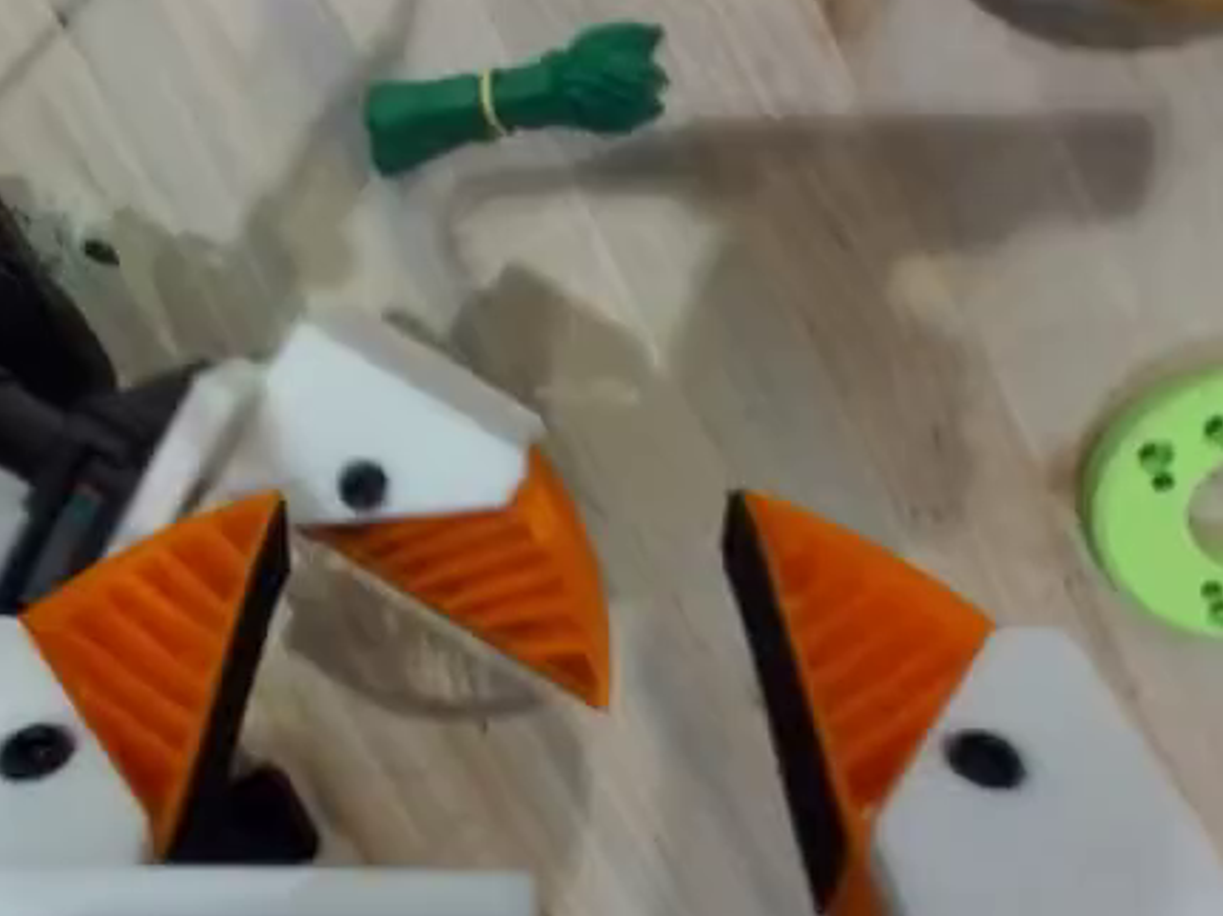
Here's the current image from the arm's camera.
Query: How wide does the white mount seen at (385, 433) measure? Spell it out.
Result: Five centimetres
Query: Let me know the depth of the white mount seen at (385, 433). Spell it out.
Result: Nineteen centimetres
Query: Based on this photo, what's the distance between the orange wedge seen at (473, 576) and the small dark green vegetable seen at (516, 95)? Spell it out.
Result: Eighteen centimetres
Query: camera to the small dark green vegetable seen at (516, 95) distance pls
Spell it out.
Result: Thirty-three centimetres
